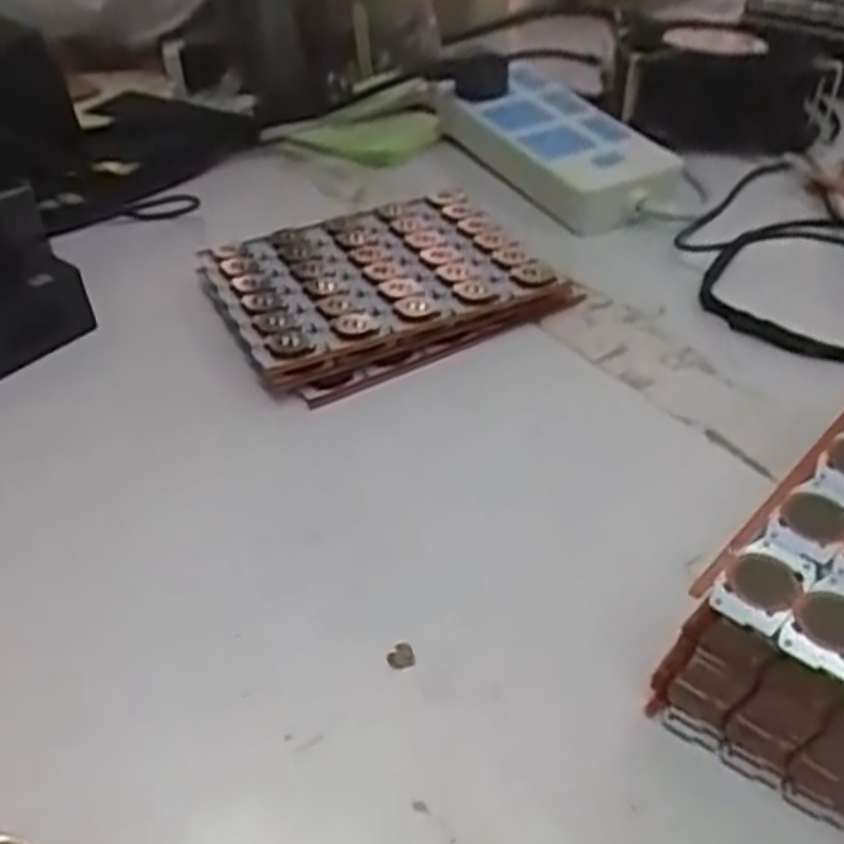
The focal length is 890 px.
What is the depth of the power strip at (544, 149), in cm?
53.1
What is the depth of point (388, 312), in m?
0.43
